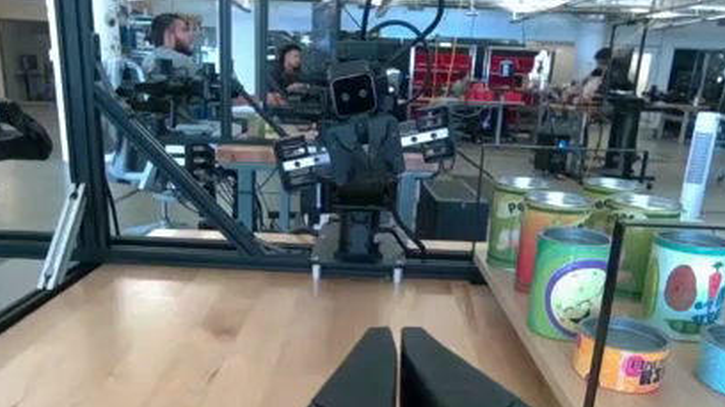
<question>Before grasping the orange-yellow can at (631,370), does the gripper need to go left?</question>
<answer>nope</answer>
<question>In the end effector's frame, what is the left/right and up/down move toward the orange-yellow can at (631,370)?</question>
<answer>0.187 meters right / 0.160 meters down</answer>
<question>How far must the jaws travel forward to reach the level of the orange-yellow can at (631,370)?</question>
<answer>0.252 meters</answer>
